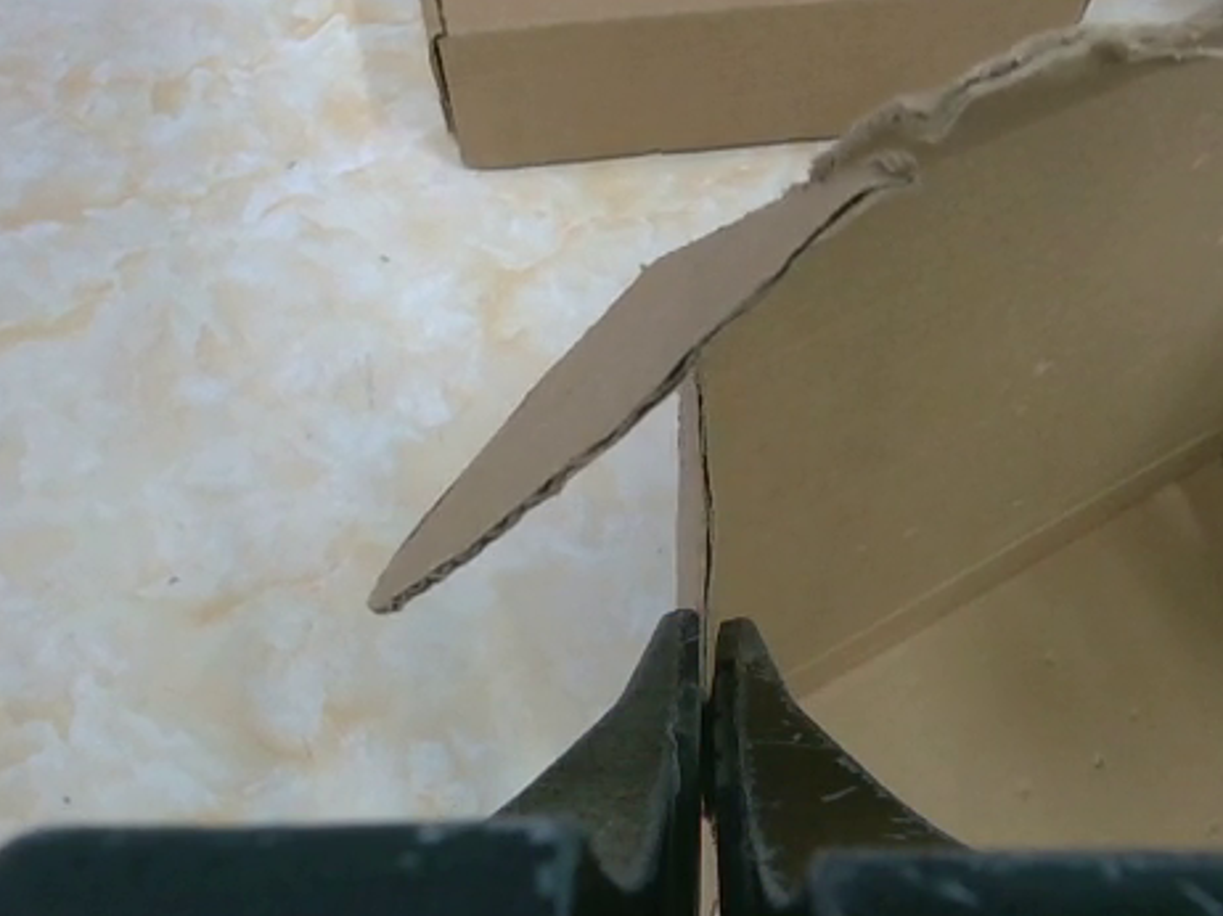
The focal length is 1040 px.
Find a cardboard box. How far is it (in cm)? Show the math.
Position in the image: (612, 14)
Opposite edges: (427, 21), (1073, 21)
Size in the image = 1073 − 427 = 646 px
Real size ≈ 25.6 cm
Distance from the camera = focal length × real size ÷ size in the image = 1040 × 25.6 ÷ 646 = 41.2 cm
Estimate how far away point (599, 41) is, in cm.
37.9
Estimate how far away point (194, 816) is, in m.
0.332
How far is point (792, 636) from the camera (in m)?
0.283
